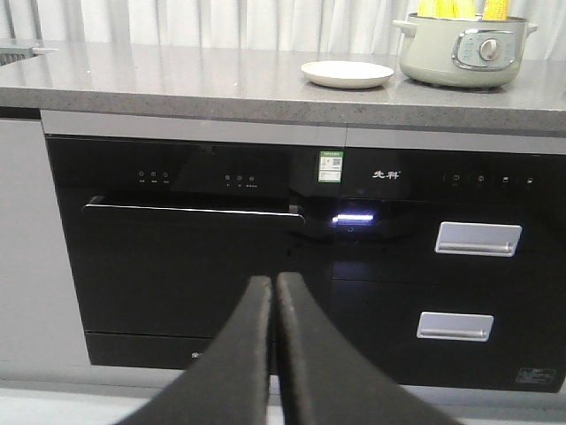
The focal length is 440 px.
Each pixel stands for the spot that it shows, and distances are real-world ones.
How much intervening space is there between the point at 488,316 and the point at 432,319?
12.4 cm

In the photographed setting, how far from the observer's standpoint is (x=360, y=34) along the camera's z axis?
135.8cm

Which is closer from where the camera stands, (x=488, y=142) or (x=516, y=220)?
(x=488, y=142)

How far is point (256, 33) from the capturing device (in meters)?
1.364

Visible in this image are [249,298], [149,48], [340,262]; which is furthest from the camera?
[149,48]

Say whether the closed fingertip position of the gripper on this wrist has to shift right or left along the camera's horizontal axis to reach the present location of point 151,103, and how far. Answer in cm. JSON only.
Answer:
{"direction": "left", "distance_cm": 22.4}

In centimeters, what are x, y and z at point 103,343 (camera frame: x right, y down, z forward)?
(-40.8, 36.4, 108.1)

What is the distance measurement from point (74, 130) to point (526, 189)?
882mm

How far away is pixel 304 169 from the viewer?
872 millimetres

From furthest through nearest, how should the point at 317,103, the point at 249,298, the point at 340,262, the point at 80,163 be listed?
1. the point at 340,262
2. the point at 80,163
3. the point at 317,103
4. the point at 249,298

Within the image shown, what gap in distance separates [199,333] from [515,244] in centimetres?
75.1

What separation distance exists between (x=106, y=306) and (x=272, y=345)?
3.398 feet

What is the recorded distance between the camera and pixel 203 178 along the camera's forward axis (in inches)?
35.03

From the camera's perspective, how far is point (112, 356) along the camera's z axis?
1.165 m

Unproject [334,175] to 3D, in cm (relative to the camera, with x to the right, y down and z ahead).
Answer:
(12.5, -3.7, 87.5)

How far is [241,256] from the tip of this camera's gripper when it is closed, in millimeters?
874

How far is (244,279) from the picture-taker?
39.85 inches

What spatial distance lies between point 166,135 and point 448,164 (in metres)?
0.546

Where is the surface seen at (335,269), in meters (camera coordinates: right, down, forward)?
(0.140, 0.166, 0.970)

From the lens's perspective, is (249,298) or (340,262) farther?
(340,262)

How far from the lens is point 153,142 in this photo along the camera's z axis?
2.823 feet

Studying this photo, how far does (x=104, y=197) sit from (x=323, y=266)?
1.593 feet

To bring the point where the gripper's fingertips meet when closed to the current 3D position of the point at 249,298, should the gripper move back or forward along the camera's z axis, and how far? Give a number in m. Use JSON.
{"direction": "back", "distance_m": 0.020}

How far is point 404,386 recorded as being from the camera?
3.672 feet

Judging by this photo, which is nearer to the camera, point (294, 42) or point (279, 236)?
point (279, 236)

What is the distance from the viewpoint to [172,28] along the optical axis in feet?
4.515

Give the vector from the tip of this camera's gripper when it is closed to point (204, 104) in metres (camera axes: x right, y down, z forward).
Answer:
(-0.125, -0.196, 0.699)
